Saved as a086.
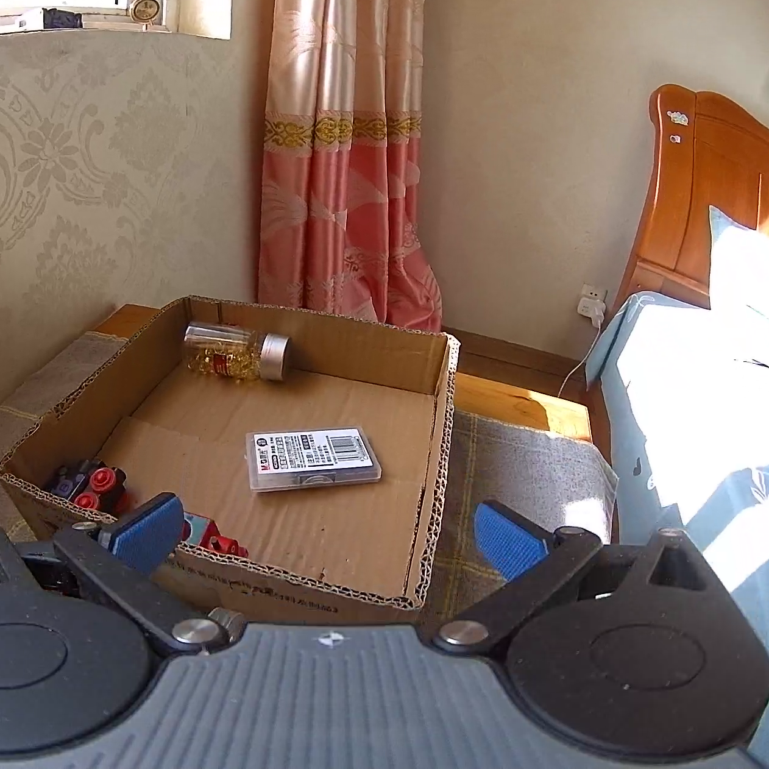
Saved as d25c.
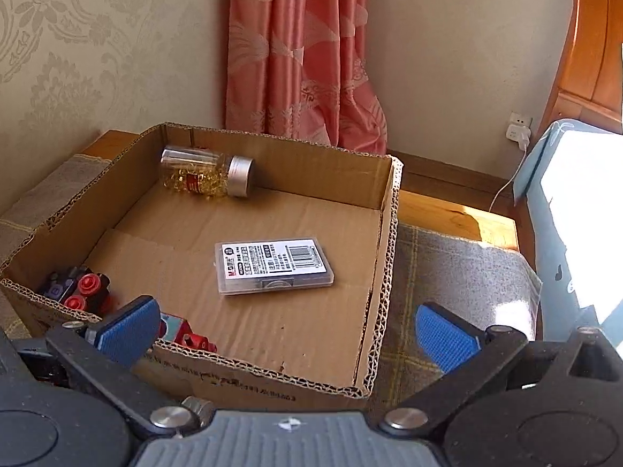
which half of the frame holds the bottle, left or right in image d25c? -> Left.
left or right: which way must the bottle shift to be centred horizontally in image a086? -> Right.
